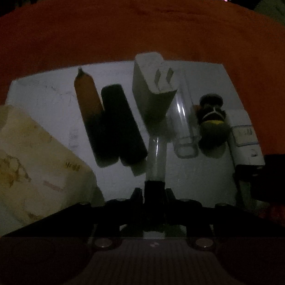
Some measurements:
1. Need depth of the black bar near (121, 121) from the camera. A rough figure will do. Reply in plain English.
About 0.18m.
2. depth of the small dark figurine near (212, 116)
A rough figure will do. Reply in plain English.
Approximately 0.18m.
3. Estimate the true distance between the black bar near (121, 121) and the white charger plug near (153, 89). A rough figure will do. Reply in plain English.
I get 0.05m.
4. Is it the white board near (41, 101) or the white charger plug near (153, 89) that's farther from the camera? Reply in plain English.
That would be the white board.
